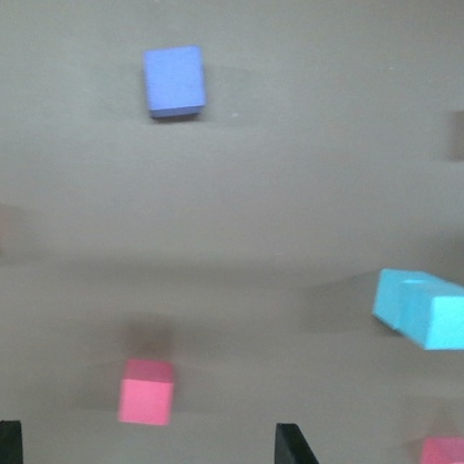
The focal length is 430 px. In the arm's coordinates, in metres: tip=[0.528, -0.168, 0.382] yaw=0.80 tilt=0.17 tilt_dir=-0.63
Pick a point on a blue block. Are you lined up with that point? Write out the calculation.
Blue block: at (172, 69)
Spot straight below the gripper: (160, 241)
Gap right in the image ≈ 0.017 m
Gap up in the image ≈ 0.189 m
Image right, in the arm's axes = (cos(yaw), sin(yaw)) = (cos(0.80), sin(0.80)) = (0.697, 0.717)
Image up, in the arm's axes = (-sin(yaw), cos(yaw)) = (-0.717, 0.697)
Move = gap right × image right + gap up × image up = 0.017 × (0.697, 0.717) + 0.189 × (-0.717, 0.697) = (-0.124, 0.144) m
Target = tip + move = (0.528, -0.168) + (-0.124, 0.144) = (0.404, -0.024) m
Length of the move = √((-0.124)² + 0.144²) = 0.190 m
Lined up (within 0.02 m)? 0.190 ≥ 0.02, so no
